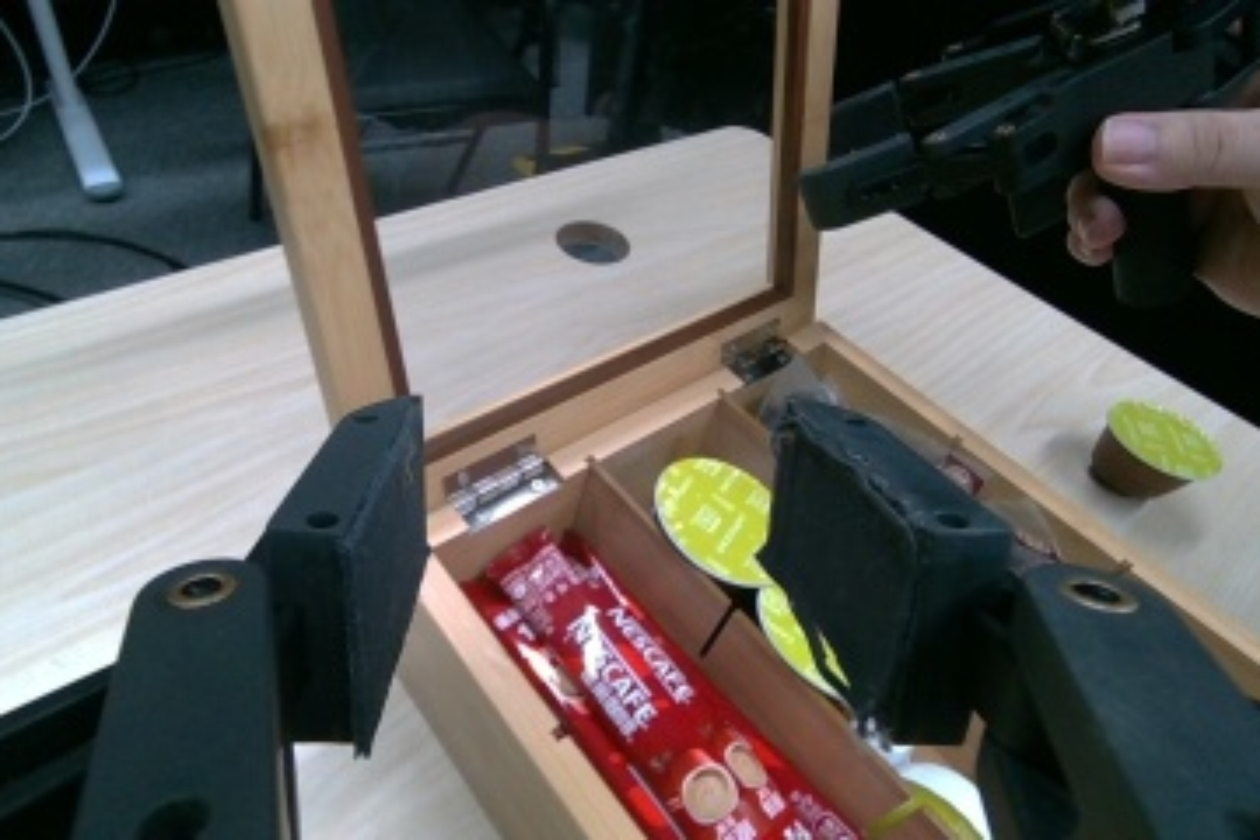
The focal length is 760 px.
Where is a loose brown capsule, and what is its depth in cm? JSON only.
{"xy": [1156, 453], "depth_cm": 37.4}
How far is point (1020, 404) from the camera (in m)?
0.443
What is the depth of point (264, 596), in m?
0.069
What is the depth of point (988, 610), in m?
0.071
